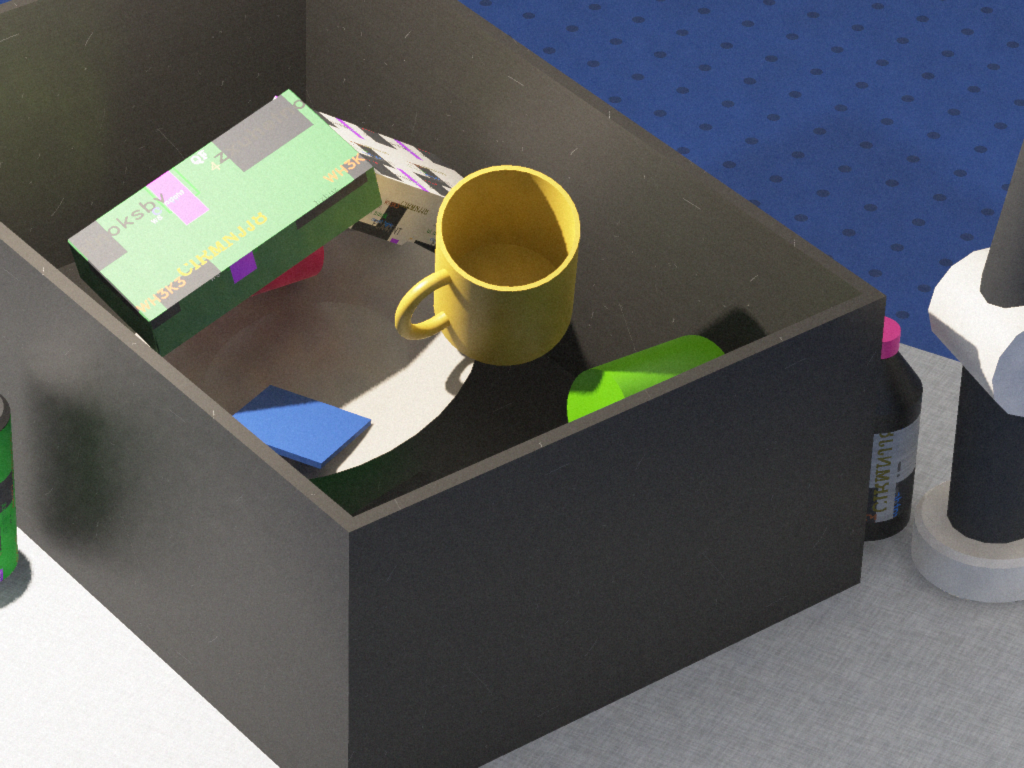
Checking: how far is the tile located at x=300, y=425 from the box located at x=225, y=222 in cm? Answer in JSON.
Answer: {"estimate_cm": 13}
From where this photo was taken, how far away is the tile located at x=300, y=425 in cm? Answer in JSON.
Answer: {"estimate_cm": 264}
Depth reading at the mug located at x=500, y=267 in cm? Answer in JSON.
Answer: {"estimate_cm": 269}
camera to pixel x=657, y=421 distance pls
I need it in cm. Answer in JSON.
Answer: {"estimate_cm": 250}
